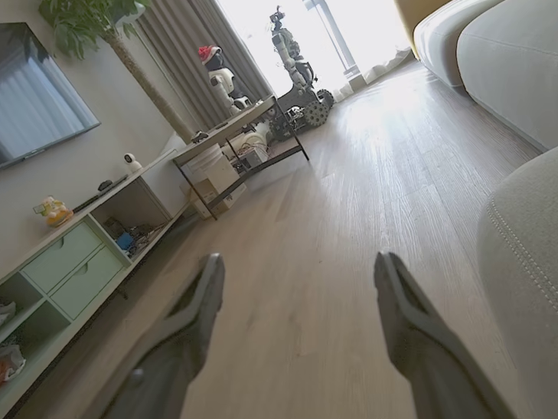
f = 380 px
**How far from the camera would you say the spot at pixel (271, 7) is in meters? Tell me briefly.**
Approximately 3.79 meters.

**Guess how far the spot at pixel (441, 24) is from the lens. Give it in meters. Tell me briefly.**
Estimated at 1.79 meters.

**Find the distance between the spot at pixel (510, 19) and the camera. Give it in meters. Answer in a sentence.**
The camera is 1.05 meters from the spot at pixel (510, 19).

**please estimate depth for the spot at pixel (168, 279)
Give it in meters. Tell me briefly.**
Around 2.07 meters.

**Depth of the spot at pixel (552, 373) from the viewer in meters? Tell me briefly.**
About 0.27 meters.

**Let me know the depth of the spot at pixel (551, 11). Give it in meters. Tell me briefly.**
Maybe 0.85 meters.

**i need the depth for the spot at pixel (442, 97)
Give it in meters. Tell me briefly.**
2.05 meters.

